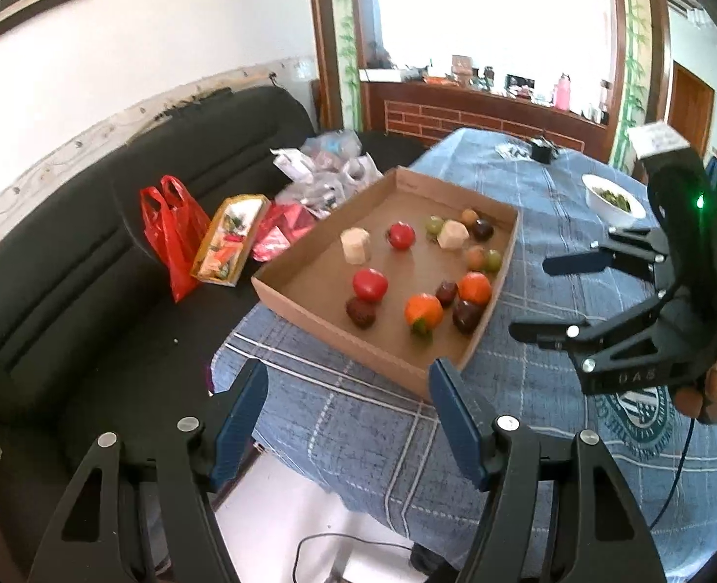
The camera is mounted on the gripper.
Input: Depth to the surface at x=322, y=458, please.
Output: 207 millimetres
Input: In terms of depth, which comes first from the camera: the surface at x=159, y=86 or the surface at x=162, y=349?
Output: the surface at x=162, y=349
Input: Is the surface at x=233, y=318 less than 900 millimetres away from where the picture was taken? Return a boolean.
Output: true
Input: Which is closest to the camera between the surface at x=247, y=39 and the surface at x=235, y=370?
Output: the surface at x=235, y=370
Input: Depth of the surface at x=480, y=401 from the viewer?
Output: 85 millimetres
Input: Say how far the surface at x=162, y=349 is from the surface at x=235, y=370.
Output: 587 millimetres
